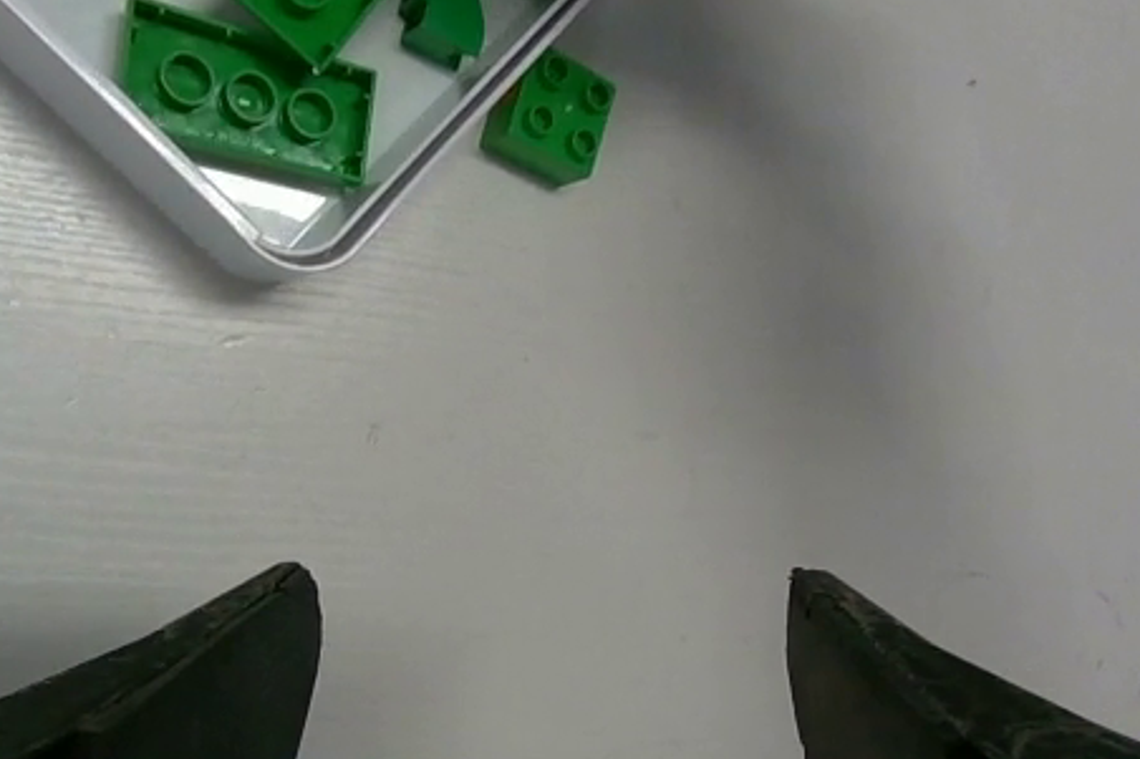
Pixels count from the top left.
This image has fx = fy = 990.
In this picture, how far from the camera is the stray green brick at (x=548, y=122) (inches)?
11.8 in
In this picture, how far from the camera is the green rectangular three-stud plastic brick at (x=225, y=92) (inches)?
10.0 in
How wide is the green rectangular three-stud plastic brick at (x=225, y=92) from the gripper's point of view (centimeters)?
3.4 cm
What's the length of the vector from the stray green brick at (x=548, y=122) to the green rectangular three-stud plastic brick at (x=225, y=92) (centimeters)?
9.5 cm
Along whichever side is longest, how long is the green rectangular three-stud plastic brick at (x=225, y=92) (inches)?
2.5 in
